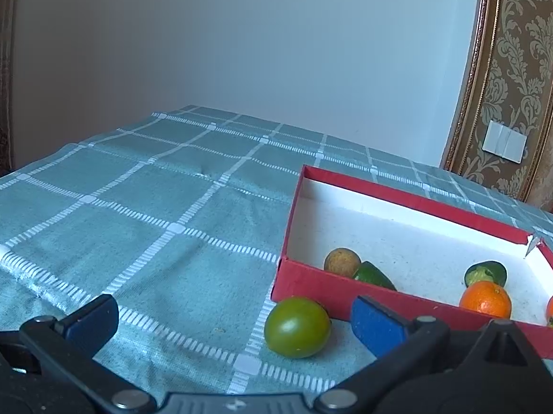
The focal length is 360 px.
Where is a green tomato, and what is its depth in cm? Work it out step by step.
Location: (297, 327)
Edge pixels: (283, 356), (311, 300)
Size in pixels = √((311 − 283)² + (356 − 300)²) = 63 px
Actual size ≈ 3.2 cm
Depth = focal length × actual size / size in pixels = 360 × 3.2 / 63 = 18.3 cm
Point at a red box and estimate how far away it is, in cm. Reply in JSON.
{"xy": [426, 242], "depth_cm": 32.2}
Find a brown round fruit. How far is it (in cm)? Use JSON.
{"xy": [341, 261], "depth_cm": 22.9}
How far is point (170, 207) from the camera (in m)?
0.309
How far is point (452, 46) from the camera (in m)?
0.749
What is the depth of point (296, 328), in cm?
16.9
